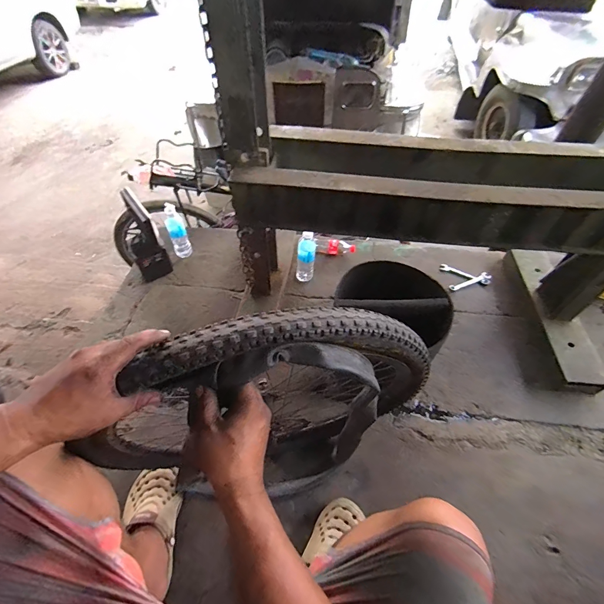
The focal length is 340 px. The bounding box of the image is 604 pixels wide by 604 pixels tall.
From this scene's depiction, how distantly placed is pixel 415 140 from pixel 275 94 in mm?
1634

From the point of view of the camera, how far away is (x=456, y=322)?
116.9cm

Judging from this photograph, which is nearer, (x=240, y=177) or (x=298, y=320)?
(x=298, y=320)

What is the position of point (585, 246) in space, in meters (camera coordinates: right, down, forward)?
(0.669, -0.131, 0.802)

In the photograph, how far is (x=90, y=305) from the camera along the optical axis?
5.831 feet

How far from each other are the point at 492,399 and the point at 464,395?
0.078 metres

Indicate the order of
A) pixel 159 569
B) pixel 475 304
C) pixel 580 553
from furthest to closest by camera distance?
pixel 475 304, pixel 580 553, pixel 159 569

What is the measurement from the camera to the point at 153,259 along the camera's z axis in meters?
1.223

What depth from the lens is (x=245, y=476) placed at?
1.194 ft

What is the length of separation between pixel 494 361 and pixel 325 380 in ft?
1.806

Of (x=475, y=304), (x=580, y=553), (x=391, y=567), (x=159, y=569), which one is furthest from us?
(x=475, y=304)

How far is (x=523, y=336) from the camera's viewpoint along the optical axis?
3.746 ft

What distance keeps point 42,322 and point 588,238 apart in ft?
6.134

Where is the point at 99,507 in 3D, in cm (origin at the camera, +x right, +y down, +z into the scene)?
(-30.6, 31.1, 51.3)

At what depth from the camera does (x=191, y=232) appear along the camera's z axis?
146.0 centimetres

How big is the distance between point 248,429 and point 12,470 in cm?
29.5

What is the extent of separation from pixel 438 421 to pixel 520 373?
0.336 metres

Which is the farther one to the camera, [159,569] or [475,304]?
[475,304]

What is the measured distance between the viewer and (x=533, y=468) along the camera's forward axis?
0.887 meters

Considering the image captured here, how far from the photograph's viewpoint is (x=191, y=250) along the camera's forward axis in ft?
4.469

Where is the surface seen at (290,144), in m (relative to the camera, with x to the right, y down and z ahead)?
(-0.030, -0.411, 0.888)

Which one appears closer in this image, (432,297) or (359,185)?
(359,185)

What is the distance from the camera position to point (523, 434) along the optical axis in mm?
940
